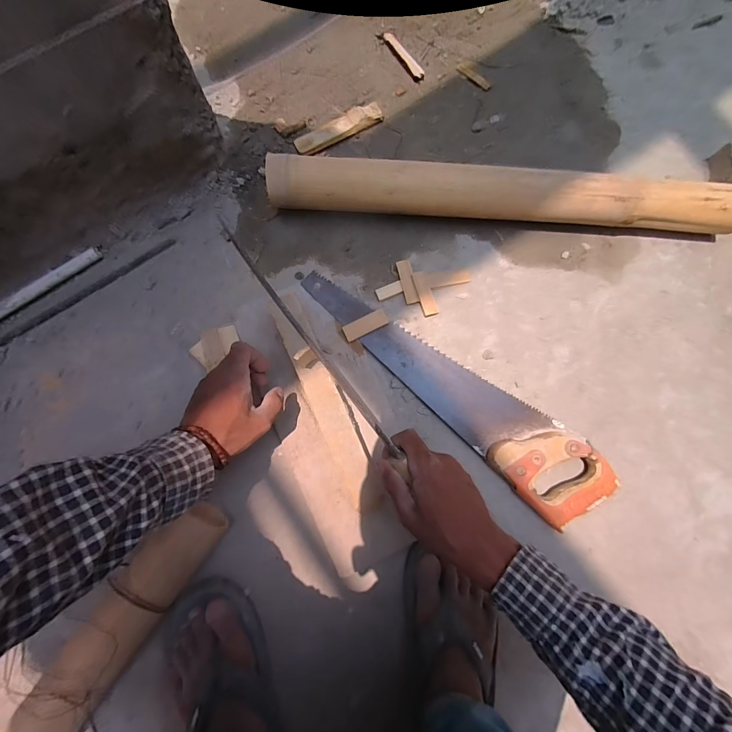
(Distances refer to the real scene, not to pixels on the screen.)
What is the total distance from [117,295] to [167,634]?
44.2 cm

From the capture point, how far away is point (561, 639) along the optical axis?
0.282 m

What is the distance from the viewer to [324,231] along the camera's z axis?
22.28 inches

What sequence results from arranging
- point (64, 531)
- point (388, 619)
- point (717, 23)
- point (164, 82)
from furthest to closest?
point (717, 23), point (388, 619), point (164, 82), point (64, 531)

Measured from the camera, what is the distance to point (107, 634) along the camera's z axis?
0.392m

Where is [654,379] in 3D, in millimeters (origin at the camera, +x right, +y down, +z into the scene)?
(427, 20, 546)

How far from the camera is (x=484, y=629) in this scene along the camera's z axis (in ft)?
1.464

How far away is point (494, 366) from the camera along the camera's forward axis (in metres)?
0.533

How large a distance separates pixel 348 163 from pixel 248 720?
0.665m

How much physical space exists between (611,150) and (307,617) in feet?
2.756

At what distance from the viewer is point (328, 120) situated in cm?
57.5

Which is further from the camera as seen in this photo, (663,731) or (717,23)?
(717,23)

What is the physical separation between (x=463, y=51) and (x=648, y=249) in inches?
17.35

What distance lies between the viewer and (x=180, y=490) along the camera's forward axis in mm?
310

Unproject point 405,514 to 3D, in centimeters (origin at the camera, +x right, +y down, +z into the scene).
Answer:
(3.7, 14.1, 35.1)

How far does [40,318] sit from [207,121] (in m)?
0.352

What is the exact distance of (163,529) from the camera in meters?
0.430

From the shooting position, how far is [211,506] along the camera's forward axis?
45.7 centimetres

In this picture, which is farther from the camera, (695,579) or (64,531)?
(695,579)

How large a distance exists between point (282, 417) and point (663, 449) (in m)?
0.539

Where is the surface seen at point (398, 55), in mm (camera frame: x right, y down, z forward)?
(52, -504, 601)

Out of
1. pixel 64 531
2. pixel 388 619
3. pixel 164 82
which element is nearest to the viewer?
pixel 64 531

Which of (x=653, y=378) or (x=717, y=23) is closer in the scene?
(x=653, y=378)
